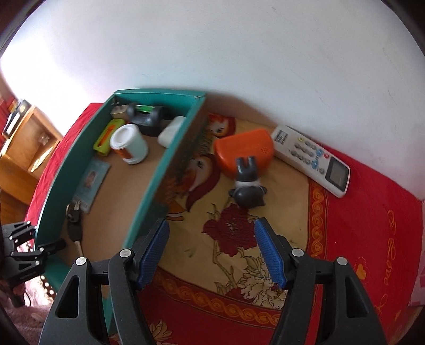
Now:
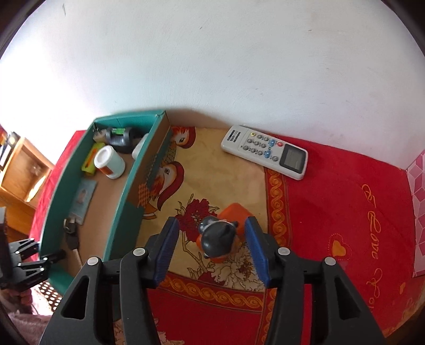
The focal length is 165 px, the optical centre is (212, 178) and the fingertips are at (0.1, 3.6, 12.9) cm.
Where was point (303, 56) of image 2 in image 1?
[370, 71]
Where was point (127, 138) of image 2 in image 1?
[156, 118]
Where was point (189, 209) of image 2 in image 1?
[224, 215]
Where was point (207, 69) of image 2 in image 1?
[266, 56]
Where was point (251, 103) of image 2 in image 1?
[306, 105]
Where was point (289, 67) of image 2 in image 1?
[354, 78]
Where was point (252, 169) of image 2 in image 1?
[297, 178]
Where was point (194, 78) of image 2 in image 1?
[248, 63]
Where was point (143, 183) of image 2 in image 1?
[173, 175]
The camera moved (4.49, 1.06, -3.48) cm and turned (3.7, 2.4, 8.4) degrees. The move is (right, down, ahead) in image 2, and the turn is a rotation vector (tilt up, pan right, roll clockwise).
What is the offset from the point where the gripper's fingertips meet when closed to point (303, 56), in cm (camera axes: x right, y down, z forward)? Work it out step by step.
Match in image 1: (370, 71)
Lens distortion: too large to triangulate
Estimated depth ≈ 13.5 cm
Right of the camera ≈ 11.1 cm
Down from the camera ≈ -14.9 cm
Offset = (right, down, depth) − fingertips = (11.1, -14.9, 13.5) − (0.1, 3.6, 12.9) = (11.0, -18.5, 0.6) cm
Between the fingers? no
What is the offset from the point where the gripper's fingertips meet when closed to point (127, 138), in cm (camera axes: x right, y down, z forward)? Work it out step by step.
Match in image 1: (156, 118)
Lens distortion: too large to triangulate
Estimated depth ≈ 24.2 cm
Right of the camera ≈ -14.3 cm
Down from the camera ≈ -6.8 cm
Offset = (right, down, depth) − fingertips = (-14.3, -6.8, 24.2) − (0.1, 3.6, 12.9) = (-14.4, -10.4, 11.3) cm
Between the fingers? no
